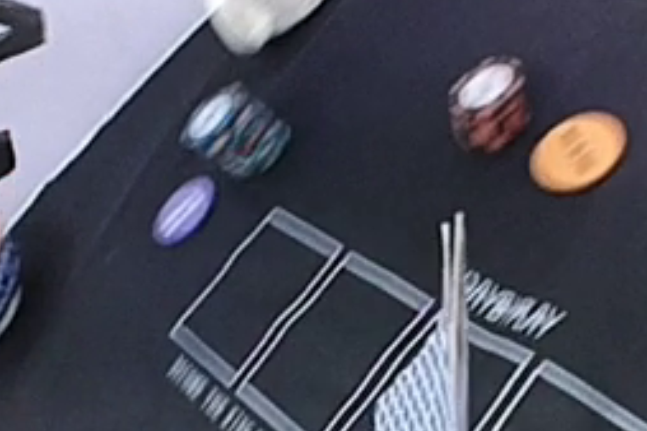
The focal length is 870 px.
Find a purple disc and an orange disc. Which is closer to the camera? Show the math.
Purple disc: at (189, 202), depth ≈ 57.3 cm
Orange disc: at (582, 151), depth ≈ 45.9 cm
Depths: 45.9 < 57.3
Answer: orange disc
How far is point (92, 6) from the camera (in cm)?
70.5
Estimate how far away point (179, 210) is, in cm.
57.3
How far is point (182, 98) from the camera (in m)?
0.656
